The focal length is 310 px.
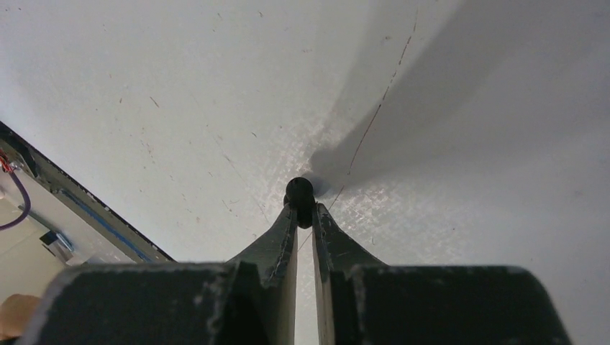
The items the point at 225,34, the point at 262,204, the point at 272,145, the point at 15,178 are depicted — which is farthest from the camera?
the point at 15,178

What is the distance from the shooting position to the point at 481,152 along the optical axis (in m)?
0.102

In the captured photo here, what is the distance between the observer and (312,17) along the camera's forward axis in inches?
4.06

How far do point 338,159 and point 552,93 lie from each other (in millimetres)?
77

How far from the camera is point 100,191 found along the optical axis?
0.350 m

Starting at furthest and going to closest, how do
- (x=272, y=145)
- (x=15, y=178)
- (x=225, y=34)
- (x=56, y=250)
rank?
(x=56, y=250) > (x=15, y=178) > (x=272, y=145) > (x=225, y=34)

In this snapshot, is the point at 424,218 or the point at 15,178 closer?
the point at 424,218

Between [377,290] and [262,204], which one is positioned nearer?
[377,290]

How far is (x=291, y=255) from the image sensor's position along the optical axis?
8.7cm

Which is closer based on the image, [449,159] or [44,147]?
[449,159]

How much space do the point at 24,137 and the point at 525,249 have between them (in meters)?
0.500

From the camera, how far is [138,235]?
0.373m

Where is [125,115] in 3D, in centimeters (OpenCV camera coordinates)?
(-12.4, -4.0, 20.9)

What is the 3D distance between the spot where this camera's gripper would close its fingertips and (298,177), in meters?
0.017

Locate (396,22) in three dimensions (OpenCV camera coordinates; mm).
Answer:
(26, -45, 91)

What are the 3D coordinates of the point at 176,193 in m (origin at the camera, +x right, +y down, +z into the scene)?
(-0.104, 0.016, 0.246)

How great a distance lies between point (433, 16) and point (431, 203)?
7.0 centimetres

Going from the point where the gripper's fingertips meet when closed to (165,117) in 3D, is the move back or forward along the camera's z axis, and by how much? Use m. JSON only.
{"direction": "forward", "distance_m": 0.036}

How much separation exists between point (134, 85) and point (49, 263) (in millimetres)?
953

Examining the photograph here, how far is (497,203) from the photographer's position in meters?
0.110

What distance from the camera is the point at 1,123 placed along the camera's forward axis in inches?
14.97

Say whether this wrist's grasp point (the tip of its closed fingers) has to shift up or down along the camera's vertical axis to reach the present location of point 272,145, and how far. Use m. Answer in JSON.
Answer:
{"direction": "up", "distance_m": 0.031}

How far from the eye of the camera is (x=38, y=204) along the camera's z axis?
60.2cm

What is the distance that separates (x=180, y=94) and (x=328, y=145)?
87 millimetres

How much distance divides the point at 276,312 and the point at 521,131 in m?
0.087

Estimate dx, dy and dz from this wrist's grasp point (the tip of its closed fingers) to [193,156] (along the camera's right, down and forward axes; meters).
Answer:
(-0.073, -0.028, 0.048)

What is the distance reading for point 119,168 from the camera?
276mm
